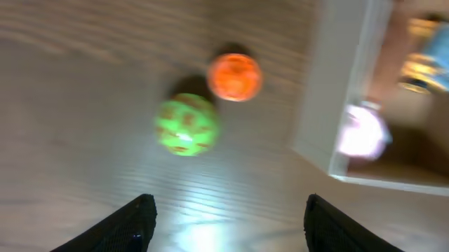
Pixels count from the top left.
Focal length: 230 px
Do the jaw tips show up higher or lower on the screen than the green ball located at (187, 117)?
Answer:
lower
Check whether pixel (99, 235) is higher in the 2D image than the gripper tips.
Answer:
no
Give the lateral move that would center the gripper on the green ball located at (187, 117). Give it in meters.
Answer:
0.036 to the left
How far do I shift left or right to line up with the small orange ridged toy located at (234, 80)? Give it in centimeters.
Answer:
1.0 to the right
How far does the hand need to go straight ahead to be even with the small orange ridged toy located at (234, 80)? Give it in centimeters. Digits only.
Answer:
17.7
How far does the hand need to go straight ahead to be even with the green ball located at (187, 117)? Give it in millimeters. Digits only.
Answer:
128
